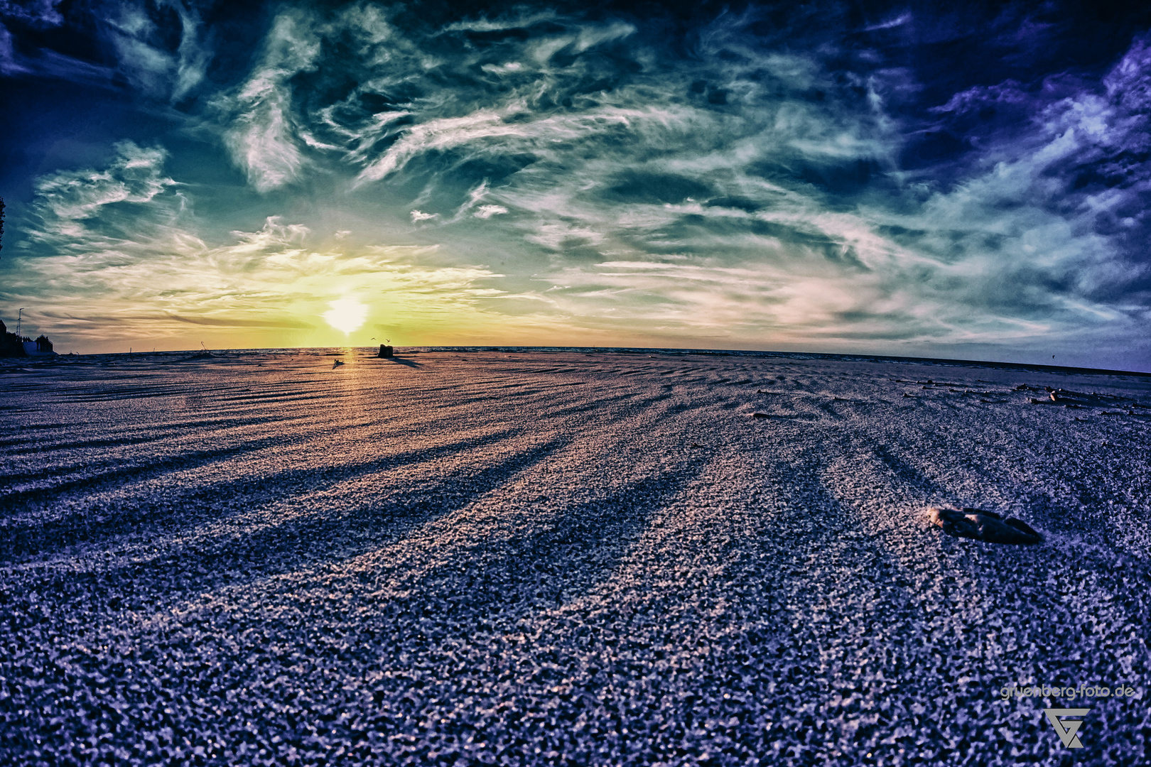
| approx. length of the beach debris seen at (983, 525) (cm) | 6.5 |
